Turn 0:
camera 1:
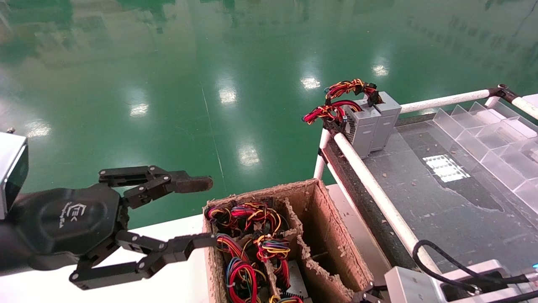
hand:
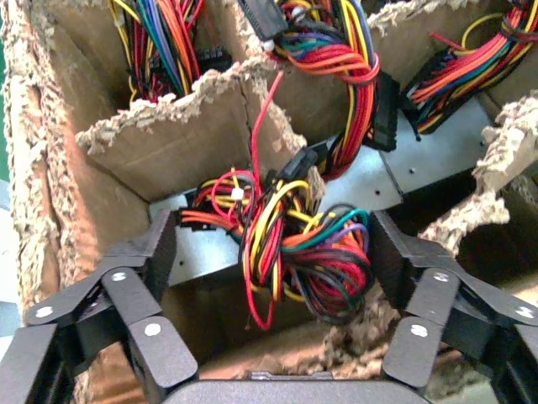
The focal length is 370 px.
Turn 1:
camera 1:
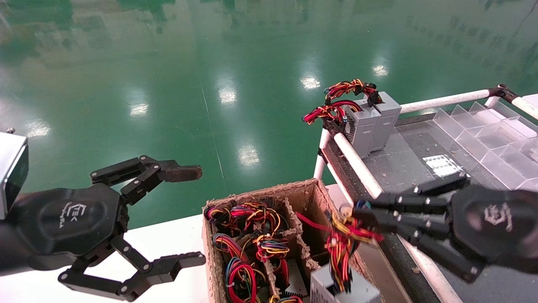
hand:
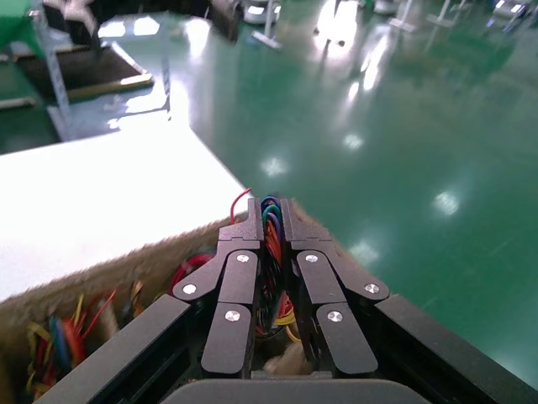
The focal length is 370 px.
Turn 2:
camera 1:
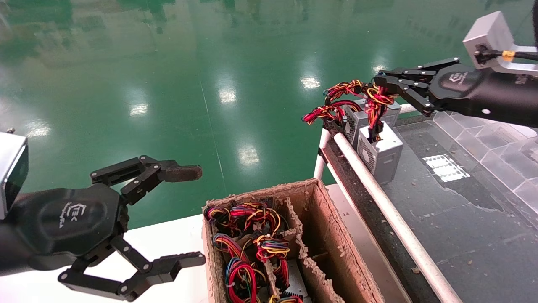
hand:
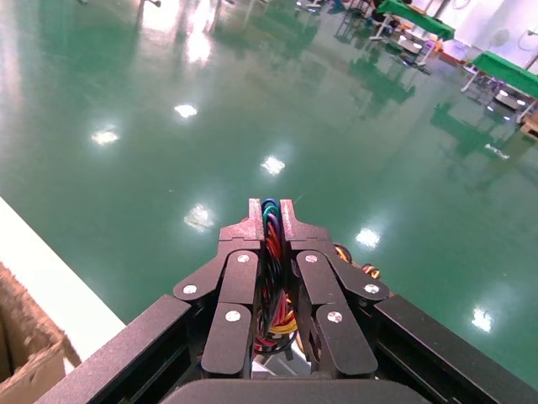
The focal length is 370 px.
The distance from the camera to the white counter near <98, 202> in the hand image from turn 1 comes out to 83 centimeters.
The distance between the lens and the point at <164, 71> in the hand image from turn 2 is 261 centimeters.
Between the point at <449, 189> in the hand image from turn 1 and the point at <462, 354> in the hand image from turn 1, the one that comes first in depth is the point at <462, 354> in the hand image from turn 1.
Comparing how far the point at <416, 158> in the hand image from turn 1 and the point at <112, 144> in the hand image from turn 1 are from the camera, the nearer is the point at <112, 144> in the hand image from turn 1.
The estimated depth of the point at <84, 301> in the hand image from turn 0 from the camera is 10 centimeters.
